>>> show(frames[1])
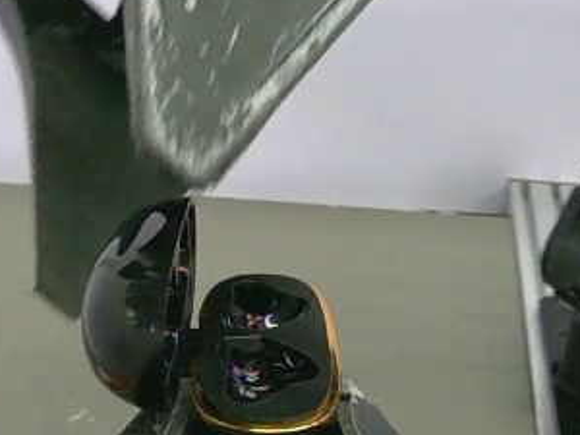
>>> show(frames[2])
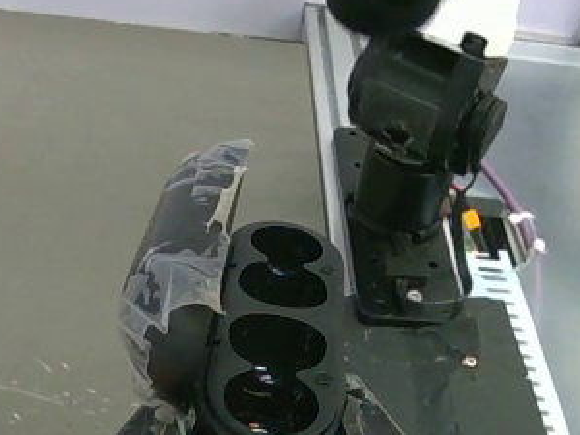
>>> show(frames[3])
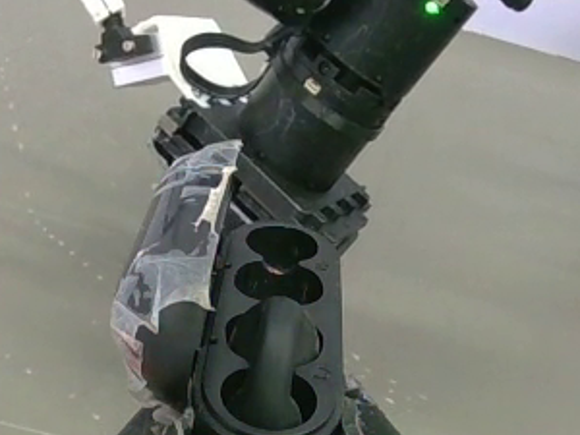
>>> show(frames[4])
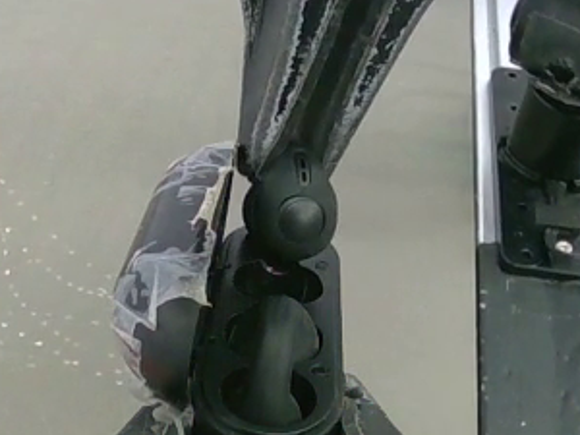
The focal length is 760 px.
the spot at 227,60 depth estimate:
58.4cm
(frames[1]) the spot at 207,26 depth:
11.7cm
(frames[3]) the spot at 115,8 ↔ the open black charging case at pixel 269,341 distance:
28.8cm
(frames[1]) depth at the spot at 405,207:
83.3cm
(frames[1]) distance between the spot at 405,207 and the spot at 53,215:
66.6cm
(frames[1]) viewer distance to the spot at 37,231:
19.0cm
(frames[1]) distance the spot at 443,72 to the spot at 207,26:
66.8cm
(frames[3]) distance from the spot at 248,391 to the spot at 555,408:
35.2cm
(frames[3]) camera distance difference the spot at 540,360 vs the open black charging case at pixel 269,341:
32.4cm
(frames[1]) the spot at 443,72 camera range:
75.7cm
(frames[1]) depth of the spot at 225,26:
11.9cm
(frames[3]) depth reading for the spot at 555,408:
41.8cm
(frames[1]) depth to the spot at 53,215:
19.3cm
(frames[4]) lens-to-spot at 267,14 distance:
13.5cm
